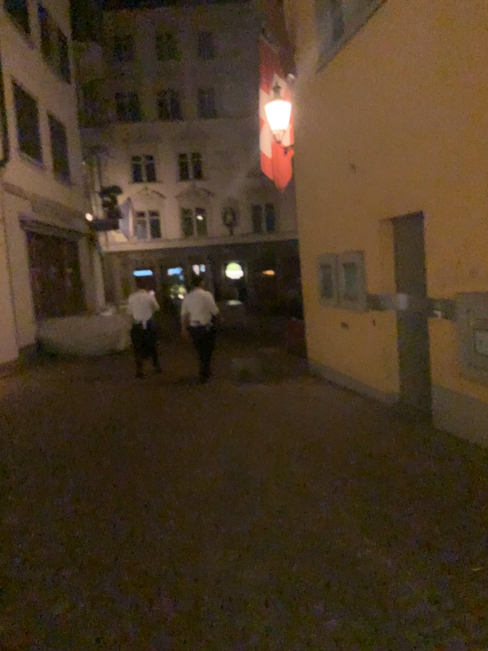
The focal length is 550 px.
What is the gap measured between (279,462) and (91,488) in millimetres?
1459

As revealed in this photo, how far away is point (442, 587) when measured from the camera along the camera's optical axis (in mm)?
2553

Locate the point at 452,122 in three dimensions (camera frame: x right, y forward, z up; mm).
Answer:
(1671, 4363, 1564)

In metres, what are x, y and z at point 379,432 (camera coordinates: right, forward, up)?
(1.24, 4.98, -1.04)

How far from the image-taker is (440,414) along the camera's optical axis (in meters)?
4.80

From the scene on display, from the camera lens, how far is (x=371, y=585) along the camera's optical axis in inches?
103

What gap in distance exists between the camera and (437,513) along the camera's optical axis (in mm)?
3281

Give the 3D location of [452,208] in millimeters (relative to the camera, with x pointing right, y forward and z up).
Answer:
(1669, 4359, 875)

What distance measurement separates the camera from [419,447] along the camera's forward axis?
14.5ft

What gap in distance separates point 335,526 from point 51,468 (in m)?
2.32

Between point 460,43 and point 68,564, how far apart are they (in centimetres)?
449

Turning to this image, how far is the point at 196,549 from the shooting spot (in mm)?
3061

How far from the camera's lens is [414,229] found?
4793mm

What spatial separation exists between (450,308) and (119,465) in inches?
117

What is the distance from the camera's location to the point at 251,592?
2600 millimetres

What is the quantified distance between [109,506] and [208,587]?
1218mm

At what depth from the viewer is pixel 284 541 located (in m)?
3.09
